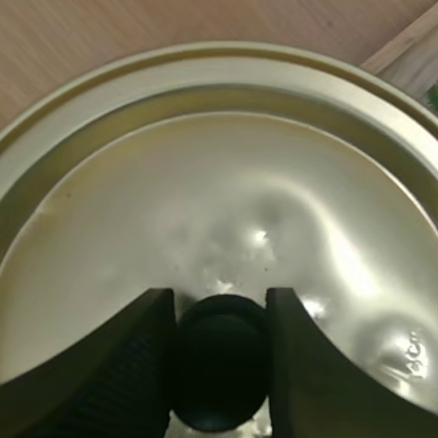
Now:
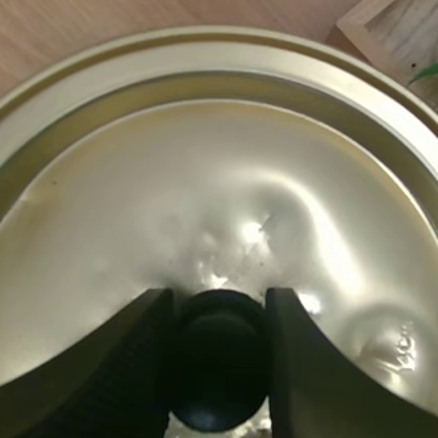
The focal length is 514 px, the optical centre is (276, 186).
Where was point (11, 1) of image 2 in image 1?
[56, 70]
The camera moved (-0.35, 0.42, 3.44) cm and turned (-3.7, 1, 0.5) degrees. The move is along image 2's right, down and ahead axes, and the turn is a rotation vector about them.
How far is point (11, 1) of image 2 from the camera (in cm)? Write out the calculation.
Match in image 1: (56, 70)
Lens distortion: small
With the camera's turn undone = (56, 70) rotated by (3.7, -1, -0.5) degrees = (40, 36)
Disparity in y = 36 - 1 = 35 px
Pixels from centre = 36 - 186 = -150 px
Depth = (focal length * move down - pixels from centre * move ahead) / disparity = (514 * 0.42 - (-150) * 3.44) / 35 = (215.88 - (-516)) / 35 = 731.88 / 35 = 20.9 cm
